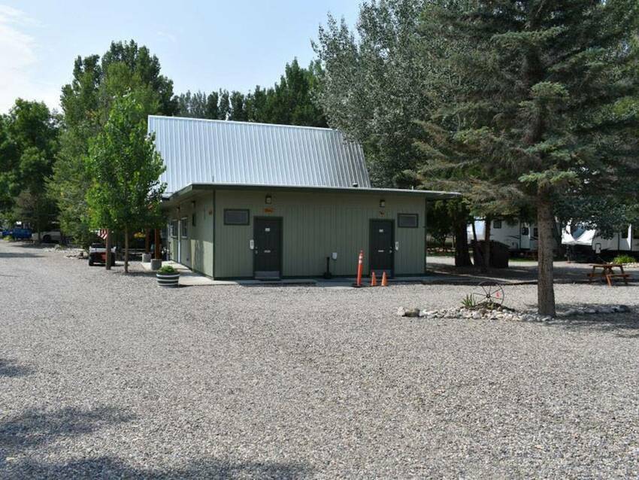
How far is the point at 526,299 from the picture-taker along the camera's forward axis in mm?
14633

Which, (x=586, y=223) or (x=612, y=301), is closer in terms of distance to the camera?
(x=612, y=301)

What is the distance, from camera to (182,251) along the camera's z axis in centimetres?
2581

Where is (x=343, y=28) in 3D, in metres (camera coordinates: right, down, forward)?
(1.15, -10.27, 28.16)

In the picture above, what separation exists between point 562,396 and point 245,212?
44.5ft

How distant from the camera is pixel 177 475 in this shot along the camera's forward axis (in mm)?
3980

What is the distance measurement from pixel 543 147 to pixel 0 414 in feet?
29.1

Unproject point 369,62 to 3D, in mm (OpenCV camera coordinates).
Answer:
(2199, -7821, 25438)

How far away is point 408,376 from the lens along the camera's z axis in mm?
6711

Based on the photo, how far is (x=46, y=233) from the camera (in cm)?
5097

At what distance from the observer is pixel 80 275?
2012 cm

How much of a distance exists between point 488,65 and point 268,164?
16.1 meters

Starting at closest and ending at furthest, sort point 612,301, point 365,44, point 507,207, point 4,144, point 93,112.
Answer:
point 507,207
point 612,301
point 365,44
point 93,112
point 4,144

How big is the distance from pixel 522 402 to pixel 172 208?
24353mm

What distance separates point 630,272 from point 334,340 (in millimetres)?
19344

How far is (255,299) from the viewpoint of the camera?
13898mm

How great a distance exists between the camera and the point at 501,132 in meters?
11.1

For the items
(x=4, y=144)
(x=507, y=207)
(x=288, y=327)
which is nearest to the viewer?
(x=288, y=327)

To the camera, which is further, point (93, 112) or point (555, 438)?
point (93, 112)

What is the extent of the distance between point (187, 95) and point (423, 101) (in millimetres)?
52725

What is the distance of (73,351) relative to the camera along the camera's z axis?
787 centimetres

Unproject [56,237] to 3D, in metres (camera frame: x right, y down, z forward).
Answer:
(-23.32, -0.23, 51.31)

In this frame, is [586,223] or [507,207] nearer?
[507,207]
